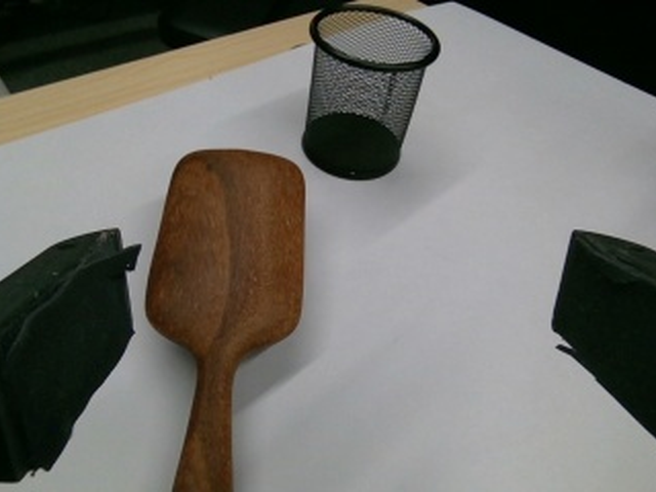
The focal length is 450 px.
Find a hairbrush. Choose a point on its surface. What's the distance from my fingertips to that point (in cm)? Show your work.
Where the fingertips would meet: at (353, 254), depth ≈ 11.2 cm
Hairbrush: at (228, 255), depth ≈ 23.9 cm
Forward = object depth - fingertip depth = 23.9 - 11.2 = 12.7 cm
Right of the fingertips ≈ -5.5 cm
Down from the fingertips ≈ 0.3 cm
Total distance = sqrt(forward^2 + right^2 + down^2) = sqrt(12.7^2 + (-5.5)^2 + 0.3^2) = 13.8 cm
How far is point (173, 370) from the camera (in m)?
0.24
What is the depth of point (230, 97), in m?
0.41
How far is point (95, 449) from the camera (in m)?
0.21
